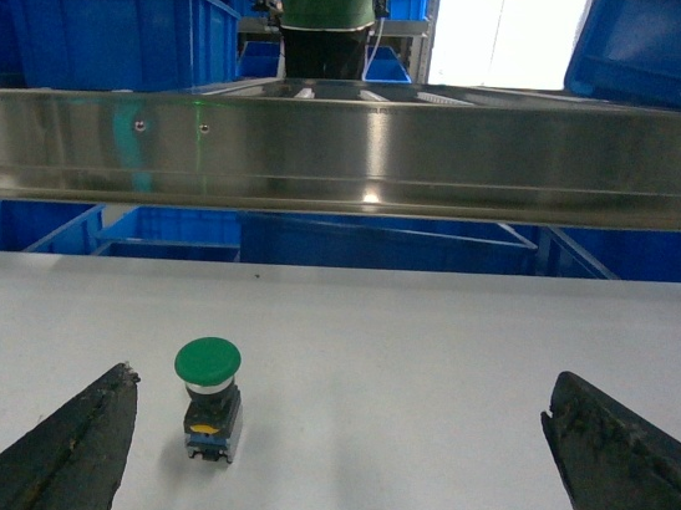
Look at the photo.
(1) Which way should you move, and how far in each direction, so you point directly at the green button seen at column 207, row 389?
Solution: left: 0.062 meters; down: 0.130 meters
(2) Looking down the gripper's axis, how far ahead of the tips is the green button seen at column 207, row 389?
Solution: 0.130 meters
